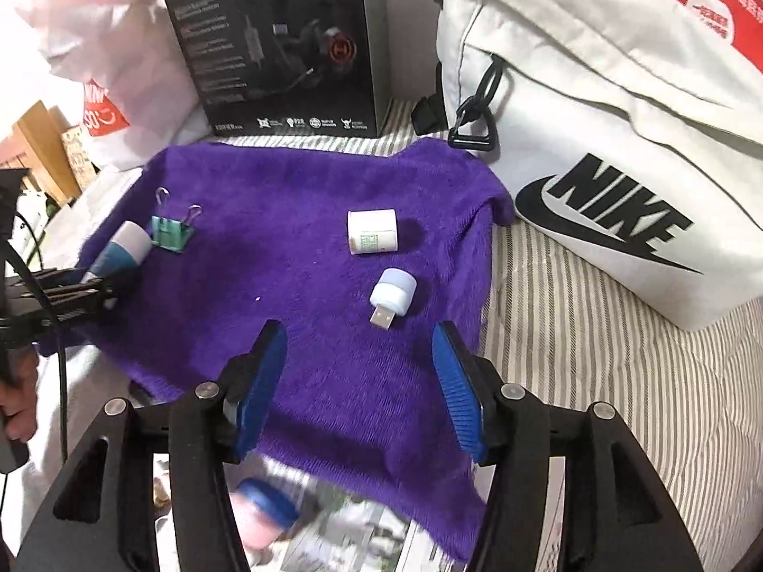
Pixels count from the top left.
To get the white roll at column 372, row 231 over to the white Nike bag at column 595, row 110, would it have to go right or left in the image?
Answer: right
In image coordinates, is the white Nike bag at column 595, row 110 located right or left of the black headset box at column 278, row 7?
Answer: right
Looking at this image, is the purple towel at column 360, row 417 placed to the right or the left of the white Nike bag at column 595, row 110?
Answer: left
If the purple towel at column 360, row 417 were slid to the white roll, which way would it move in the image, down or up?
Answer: up
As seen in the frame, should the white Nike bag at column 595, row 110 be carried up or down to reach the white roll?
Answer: down
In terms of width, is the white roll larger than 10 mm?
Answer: Yes.
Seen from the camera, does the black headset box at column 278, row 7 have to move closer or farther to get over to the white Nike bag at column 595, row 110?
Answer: closer
